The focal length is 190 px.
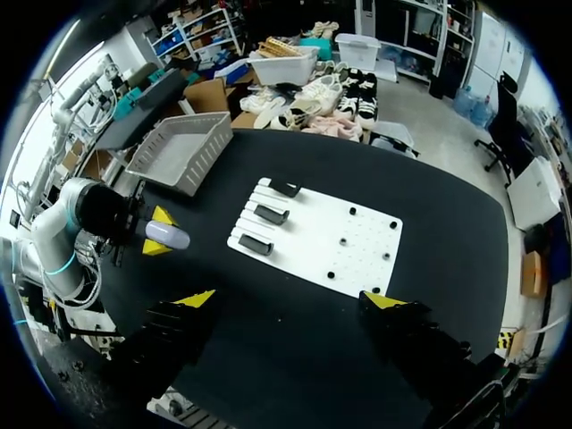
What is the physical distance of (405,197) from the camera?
0.33 meters

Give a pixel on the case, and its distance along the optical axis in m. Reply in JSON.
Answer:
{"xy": [167, 236], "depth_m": 0.170}

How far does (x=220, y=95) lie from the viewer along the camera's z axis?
116.0 cm

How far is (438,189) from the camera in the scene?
0.33m

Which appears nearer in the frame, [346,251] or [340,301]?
[340,301]

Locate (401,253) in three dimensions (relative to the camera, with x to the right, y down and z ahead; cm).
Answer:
(20.0, 5.2, 29.3)

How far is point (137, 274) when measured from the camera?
364 mm

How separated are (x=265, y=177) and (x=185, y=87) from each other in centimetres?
129.7

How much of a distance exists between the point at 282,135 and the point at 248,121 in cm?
56.1

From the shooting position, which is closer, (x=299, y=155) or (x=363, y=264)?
(x=363, y=264)

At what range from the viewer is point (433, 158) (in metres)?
1.21

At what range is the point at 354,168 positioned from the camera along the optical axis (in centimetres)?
37.5

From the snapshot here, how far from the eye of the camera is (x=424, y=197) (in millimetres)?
323

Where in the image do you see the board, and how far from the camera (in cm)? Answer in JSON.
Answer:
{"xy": [308, 236], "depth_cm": 32.6}

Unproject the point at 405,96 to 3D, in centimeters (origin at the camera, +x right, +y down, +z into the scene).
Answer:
(140.9, -156.1, 159.0)

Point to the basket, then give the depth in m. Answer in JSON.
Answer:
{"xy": [180, 152], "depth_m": 0.508}

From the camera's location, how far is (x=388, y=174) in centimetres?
35.7

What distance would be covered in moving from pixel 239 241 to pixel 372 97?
0.88 m

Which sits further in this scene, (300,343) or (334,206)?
(334,206)

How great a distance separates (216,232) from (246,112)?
857mm
